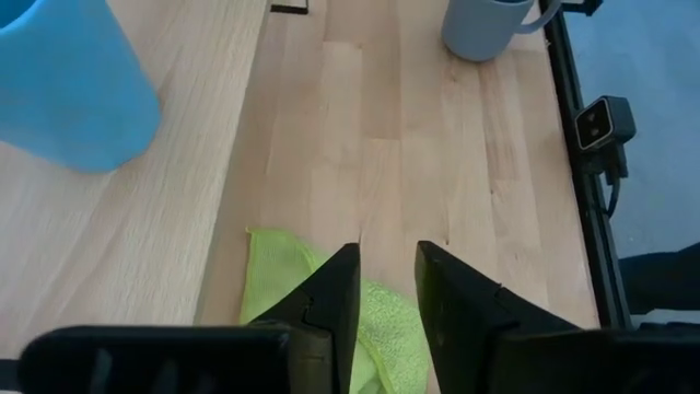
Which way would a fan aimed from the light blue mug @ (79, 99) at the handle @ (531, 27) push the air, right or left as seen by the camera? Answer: right
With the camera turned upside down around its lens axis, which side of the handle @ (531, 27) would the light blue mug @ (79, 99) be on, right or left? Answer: right
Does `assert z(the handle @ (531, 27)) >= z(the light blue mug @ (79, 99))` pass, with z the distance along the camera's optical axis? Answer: yes
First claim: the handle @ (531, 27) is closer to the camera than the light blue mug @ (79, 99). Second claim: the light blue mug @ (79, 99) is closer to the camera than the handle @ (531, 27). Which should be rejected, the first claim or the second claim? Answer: the first claim
